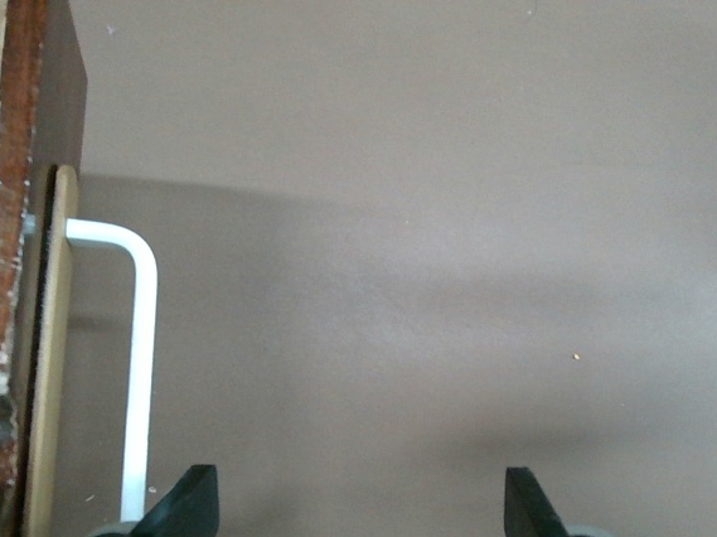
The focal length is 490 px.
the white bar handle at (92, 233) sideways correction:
8.2 cm to the left
